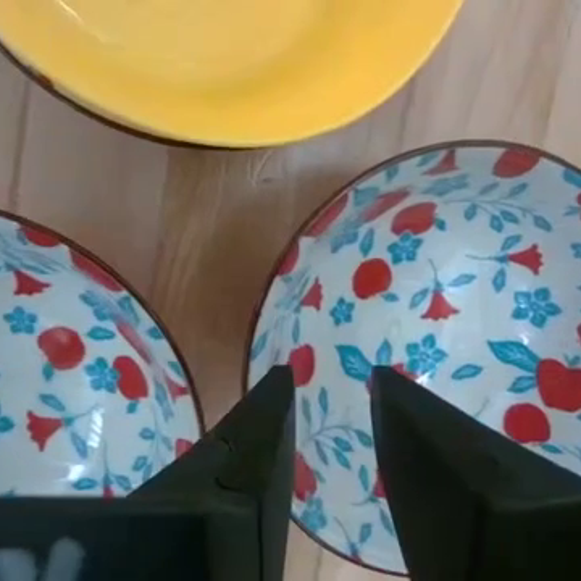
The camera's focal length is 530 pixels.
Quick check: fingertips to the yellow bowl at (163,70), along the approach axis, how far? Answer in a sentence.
Depth-wise, along the approach, the yellow bowl at (163,70) lies in front of the fingers by 7.8 cm.
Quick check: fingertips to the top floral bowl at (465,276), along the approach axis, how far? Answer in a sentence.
Depth-wise, along the approach, the top floral bowl at (465,276) lies in front of the fingers by 7.5 cm.
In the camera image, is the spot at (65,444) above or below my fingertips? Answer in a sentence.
The spot at (65,444) appears below the fingertips in the camera image.
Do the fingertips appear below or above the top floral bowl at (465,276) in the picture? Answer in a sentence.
The fingertips appear below the top floral bowl at (465,276) in the picture.
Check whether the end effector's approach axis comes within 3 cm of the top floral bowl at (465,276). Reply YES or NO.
NO
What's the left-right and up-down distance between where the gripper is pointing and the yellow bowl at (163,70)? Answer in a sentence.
Lining the jaws up with the yellow bowl at (163,70) requires a translation of 4.8 cm to the left and 6.4 cm up.
